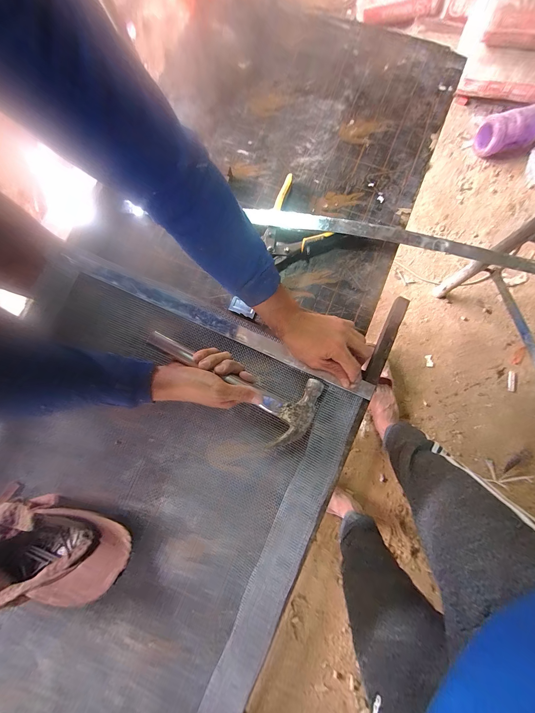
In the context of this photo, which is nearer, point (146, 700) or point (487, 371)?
point (146, 700)

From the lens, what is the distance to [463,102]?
1.202 m

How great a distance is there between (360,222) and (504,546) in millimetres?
531

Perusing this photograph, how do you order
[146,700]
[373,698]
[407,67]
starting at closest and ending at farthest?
[373,698] → [146,700] → [407,67]

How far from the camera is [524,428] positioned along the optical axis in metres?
0.969

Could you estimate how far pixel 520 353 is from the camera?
1.022 metres

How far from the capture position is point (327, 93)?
53.8 centimetres

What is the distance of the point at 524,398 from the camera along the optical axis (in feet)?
3.288

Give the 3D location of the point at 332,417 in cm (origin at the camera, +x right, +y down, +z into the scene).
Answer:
(10.9, 10.2, 42.6)

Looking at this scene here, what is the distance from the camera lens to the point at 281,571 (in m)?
0.394

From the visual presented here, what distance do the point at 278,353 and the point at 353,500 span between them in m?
0.792

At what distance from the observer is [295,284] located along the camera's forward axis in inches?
18.95

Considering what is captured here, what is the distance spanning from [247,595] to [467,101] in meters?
2.015

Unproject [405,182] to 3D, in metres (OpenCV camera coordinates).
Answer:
(0.272, -0.342, 0.499)

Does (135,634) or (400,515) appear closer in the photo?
(135,634)

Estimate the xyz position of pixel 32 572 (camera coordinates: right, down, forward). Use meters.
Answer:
(-0.385, 0.354, 0.416)

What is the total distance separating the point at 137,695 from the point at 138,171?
2.430 ft

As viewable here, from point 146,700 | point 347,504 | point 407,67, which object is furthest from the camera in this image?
point 347,504

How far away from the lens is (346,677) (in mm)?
894

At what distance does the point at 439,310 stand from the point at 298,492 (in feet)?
3.408

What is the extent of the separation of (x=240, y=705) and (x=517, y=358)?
1332 millimetres

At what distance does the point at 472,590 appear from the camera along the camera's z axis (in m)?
0.318

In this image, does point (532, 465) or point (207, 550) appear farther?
point (532, 465)
